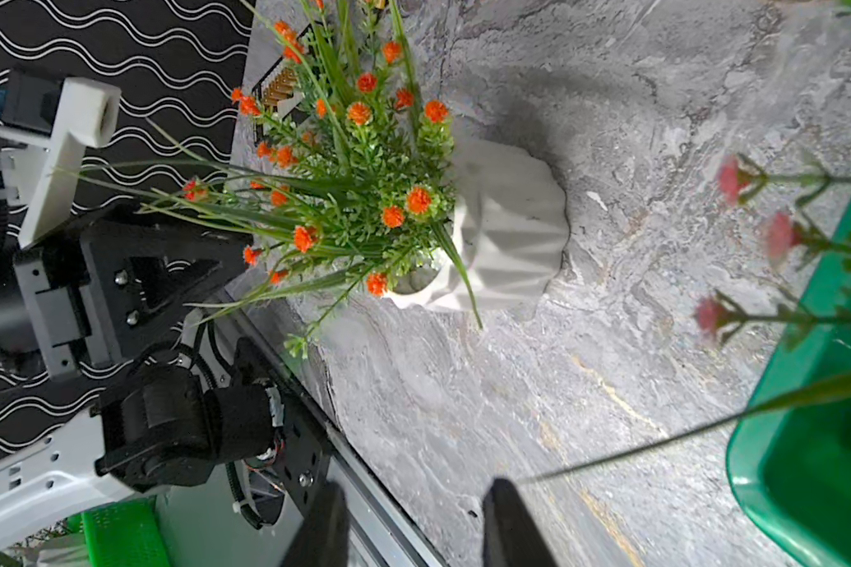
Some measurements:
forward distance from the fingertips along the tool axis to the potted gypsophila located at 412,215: 13cm.
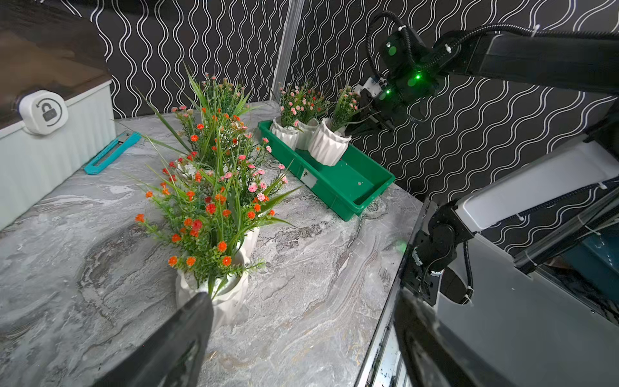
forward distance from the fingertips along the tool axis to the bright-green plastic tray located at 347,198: 38cm.
